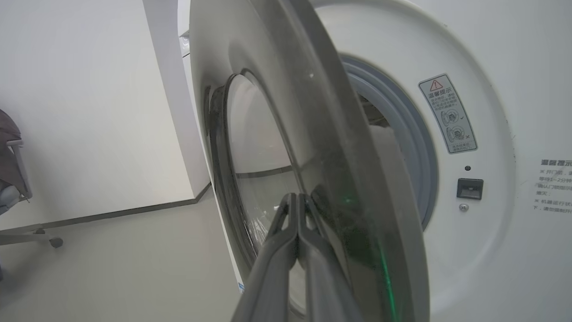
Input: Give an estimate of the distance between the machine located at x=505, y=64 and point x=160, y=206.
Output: 65.7 in
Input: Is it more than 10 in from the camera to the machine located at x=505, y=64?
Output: no
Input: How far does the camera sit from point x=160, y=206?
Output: 57.9 in
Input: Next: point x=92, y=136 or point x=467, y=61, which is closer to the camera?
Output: point x=467, y=61
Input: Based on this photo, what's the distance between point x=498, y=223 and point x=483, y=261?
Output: 1.7 in
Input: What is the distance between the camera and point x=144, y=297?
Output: 28.9 in
